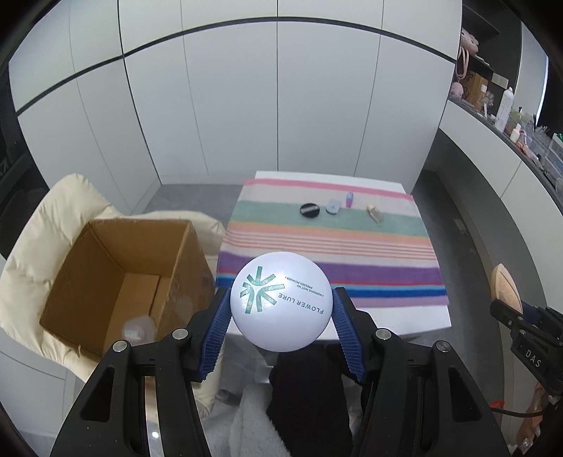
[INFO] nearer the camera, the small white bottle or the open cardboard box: The small white bottle
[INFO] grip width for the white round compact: 2 inches
